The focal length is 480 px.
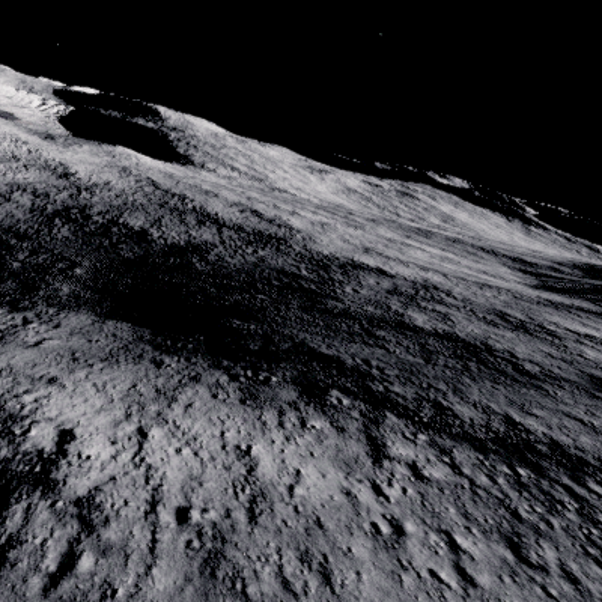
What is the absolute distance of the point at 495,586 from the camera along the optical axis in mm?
13985

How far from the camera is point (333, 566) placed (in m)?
13.5

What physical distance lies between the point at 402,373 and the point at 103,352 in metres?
18.8

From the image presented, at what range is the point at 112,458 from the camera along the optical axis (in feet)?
55.8

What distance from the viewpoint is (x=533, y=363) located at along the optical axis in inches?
1508

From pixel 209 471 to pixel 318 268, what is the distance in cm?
4907

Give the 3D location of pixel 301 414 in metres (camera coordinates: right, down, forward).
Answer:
(-0.01, 5.34, 23.52)

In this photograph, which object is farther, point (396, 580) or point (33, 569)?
point (396, 580)

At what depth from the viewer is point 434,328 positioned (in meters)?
44.1

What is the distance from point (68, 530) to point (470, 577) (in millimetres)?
10911

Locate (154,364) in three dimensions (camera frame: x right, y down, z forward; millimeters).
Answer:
(-8624, 3663, 28272)

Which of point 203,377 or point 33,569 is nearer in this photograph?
point 33,569

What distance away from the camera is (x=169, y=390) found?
80.3ft

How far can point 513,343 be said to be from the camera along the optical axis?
43.3 meters

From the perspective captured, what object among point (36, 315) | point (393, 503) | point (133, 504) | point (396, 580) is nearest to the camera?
point (396, 580)

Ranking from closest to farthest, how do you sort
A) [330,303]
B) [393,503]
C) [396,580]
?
[396,580]
[393,503]
[330,303]

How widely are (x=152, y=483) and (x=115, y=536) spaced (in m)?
2.81

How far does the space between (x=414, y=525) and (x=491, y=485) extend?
17.0 feet

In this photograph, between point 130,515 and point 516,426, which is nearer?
point 130,515

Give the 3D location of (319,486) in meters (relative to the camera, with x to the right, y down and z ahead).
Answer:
(0.61, 6.37, 17.32)

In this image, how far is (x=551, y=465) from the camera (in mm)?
22086

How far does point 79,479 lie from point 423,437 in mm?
14631

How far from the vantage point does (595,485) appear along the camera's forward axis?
2092cm
